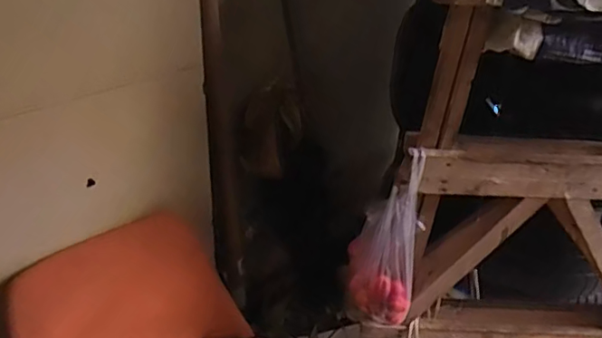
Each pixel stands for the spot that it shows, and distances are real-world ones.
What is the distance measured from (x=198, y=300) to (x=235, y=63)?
1.790ft

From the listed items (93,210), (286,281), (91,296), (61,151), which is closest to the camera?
(91,296)

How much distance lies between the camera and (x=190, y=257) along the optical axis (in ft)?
4.233

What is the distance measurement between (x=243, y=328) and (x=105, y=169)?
507mm

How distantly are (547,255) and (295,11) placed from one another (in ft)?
2.692

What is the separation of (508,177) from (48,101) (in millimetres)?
909

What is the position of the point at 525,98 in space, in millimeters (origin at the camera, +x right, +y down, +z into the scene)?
(445, -140, 1122)

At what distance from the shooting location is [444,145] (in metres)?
1.037

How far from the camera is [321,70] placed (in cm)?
147.1

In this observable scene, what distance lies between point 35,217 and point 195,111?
0.547 meters

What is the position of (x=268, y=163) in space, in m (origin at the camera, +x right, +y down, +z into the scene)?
(-0.085, -0.014, 1.501)

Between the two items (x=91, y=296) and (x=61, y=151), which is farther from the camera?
(x=61, y=151)

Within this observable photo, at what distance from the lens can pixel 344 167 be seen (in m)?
1.600

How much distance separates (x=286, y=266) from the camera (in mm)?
1661

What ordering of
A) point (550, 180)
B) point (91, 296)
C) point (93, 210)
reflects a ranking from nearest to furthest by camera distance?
point (550, 180) → point (91, 296) → point (93, 210)

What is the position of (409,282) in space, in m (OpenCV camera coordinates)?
(0.210, 0.219, 1.110)

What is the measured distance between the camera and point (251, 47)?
133.5 centimetres

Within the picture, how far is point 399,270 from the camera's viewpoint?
1110 mm

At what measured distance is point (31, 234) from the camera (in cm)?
146.5

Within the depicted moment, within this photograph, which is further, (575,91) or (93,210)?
(93,210)

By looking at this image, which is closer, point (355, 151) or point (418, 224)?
point (418, 224)

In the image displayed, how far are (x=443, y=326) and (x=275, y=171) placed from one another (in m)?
0.572

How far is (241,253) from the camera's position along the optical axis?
1600 millimetres
